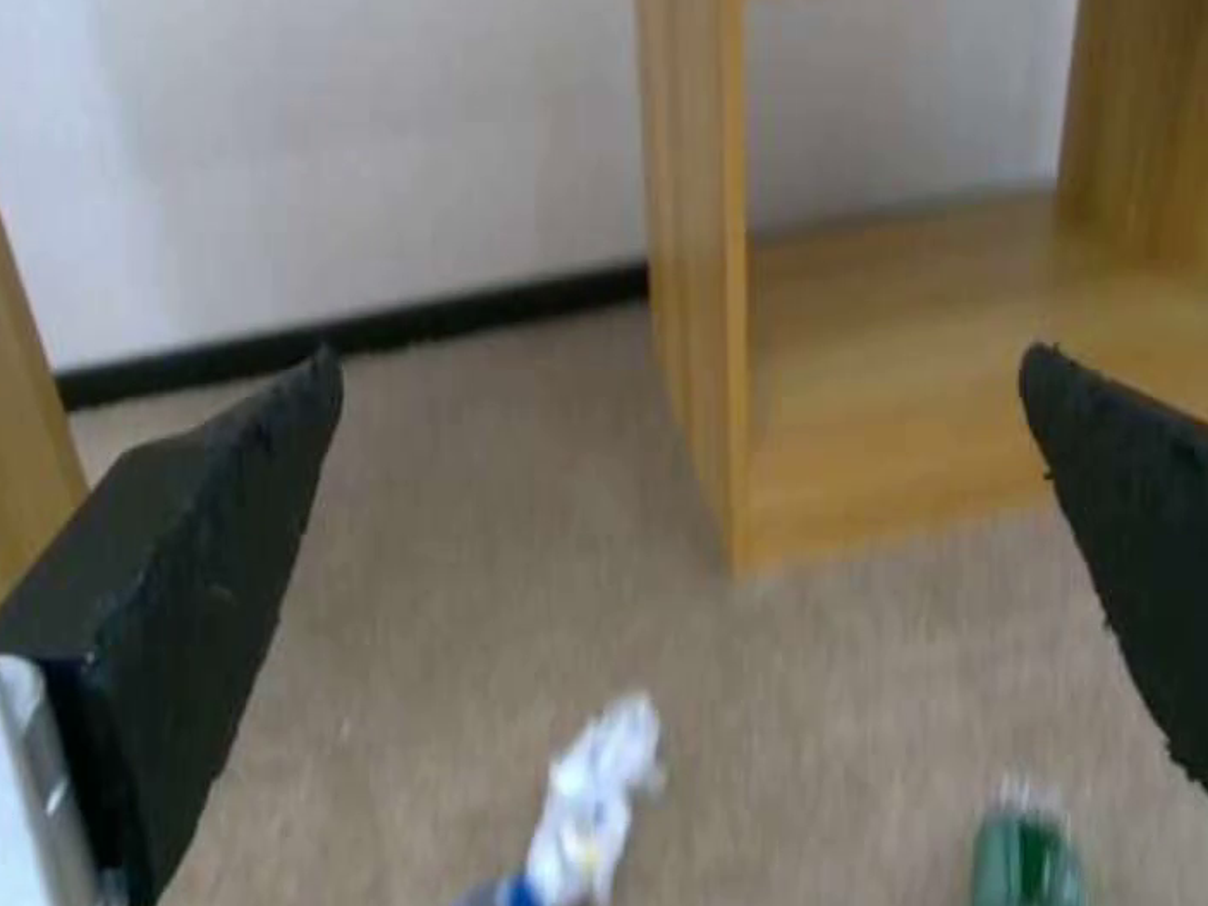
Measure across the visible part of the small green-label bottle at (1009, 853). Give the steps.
True span: about 5.9 cm
Endpoints: (972, 855), (1078, 851)
Apparent span = sqrt((1078 - 972)^2 + (855 - 851)^2) = 106 px
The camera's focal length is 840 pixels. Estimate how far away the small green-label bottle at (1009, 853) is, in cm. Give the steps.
Distance = focal length * true span / apparent span = 840 * 5.9 / 106 = 46.8 cm
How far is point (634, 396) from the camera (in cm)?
97.9
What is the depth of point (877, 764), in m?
0.586
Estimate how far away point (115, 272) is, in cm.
102.7
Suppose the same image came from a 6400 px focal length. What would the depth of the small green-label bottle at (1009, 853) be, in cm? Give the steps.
Distance = focal length * true span / apparent span = 6400 * 5.9 / 106 = 356.2 cm
